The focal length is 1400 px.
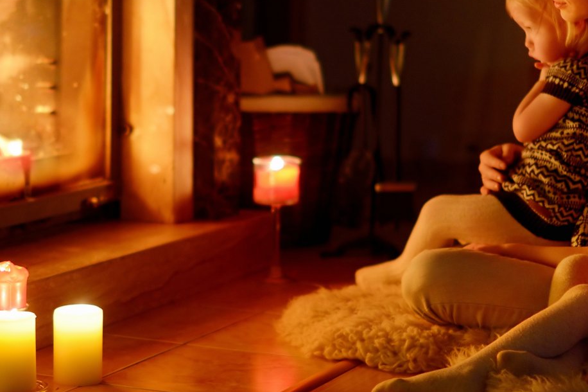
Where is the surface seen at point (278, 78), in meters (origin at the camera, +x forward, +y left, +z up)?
(4.23, 0.05, 0.36)

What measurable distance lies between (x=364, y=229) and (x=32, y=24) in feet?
4.82

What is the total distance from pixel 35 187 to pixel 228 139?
2.16 feet

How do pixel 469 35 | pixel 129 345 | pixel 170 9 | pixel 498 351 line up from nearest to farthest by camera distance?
pixel 498 351, pixel 129 345, pixel 170 9, pixel 469 35

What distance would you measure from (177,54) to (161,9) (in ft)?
0.41

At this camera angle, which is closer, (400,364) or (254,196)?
(400,364)

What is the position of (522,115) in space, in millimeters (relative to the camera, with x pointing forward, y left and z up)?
(3078, -496, 176)

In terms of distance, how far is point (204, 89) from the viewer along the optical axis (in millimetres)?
3807

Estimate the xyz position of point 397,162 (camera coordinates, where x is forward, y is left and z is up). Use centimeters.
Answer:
(462, -34, 11)

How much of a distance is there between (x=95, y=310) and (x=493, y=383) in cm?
77

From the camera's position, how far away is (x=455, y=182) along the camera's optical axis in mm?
5507

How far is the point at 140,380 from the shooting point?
2.78 m

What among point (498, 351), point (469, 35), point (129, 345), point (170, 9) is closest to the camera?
point (498, 351)

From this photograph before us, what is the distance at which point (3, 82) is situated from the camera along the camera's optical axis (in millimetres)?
3287

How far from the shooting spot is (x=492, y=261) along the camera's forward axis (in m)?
2.90

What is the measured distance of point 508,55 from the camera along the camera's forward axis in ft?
17.9

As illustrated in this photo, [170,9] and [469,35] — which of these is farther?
[469,35]

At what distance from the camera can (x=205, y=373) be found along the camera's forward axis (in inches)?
112

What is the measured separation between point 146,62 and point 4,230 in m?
0.66

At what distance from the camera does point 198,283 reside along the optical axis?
3.63 meters

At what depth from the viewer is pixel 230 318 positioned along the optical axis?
11.0 feet

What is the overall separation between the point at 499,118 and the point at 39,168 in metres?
2.48

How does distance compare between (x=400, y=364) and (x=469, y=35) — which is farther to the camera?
(x=469, y=35)
